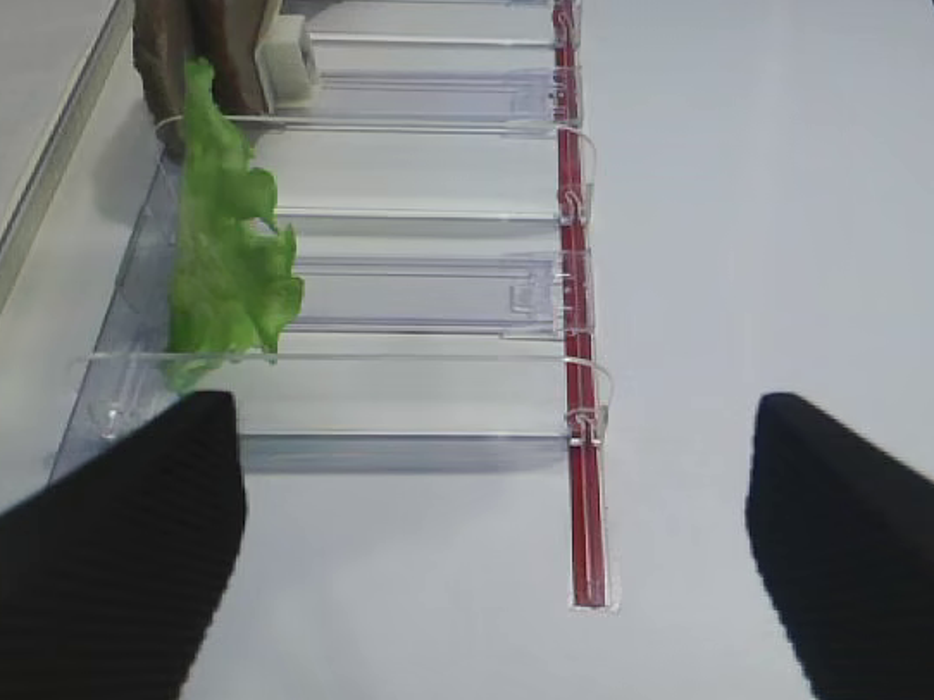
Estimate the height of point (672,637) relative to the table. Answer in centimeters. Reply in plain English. Its height is 0.0 centimetres.
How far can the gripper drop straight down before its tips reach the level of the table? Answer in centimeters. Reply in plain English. I'd estimate 17.0 centimetres.
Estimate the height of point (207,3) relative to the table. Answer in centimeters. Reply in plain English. Its height is 8.0 centimetres.
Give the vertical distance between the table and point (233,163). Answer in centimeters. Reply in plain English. Its height is 9.5 centimetres.
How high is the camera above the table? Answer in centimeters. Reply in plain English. It's 28.3 centimetres up.
